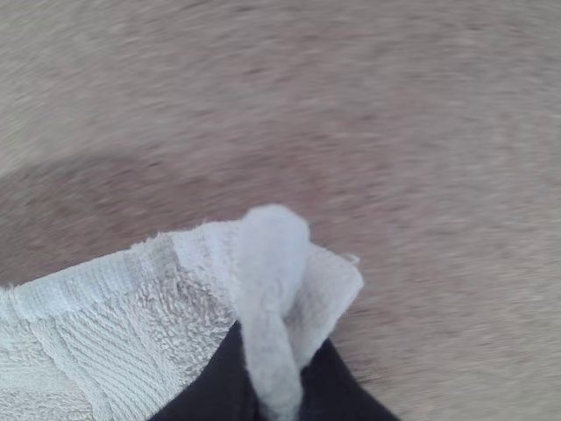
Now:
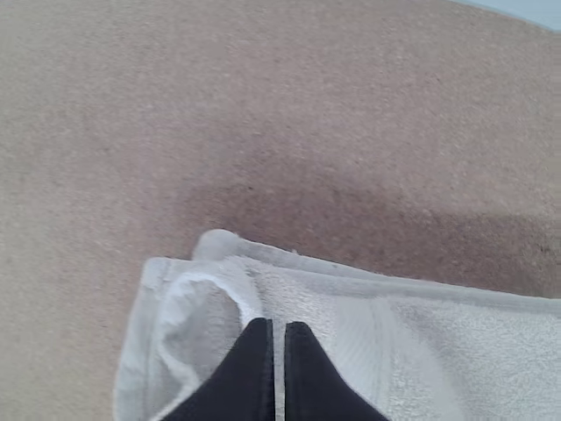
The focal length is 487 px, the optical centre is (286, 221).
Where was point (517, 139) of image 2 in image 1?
out of view
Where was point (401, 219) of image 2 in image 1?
out of view
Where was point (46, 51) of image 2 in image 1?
out of view
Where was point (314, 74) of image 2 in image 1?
out of view
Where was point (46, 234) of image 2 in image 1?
out of view
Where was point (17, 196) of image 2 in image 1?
out of view
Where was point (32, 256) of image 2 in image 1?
out of view
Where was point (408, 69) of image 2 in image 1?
out of view
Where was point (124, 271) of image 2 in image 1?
out of view
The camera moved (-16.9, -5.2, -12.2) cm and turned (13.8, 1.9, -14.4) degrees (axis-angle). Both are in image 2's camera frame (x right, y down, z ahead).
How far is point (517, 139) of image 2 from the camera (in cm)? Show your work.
In image 1: out of view, so can't triangulate
Depth ≈ 22.6 cm
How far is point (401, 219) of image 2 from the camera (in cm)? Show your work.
In image 1: out of view, so can't triangulate
Depth ≈ 22.7 cm
